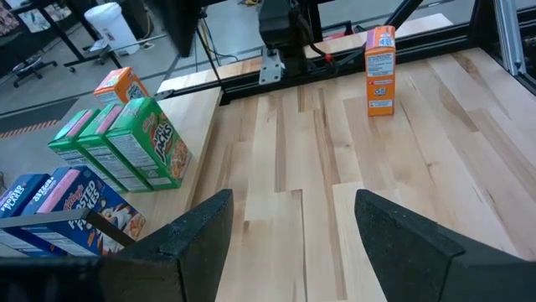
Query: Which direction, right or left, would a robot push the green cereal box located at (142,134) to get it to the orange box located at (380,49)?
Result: right
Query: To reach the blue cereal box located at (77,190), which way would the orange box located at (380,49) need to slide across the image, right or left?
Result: left
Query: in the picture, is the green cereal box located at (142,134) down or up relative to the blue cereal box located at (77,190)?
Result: up
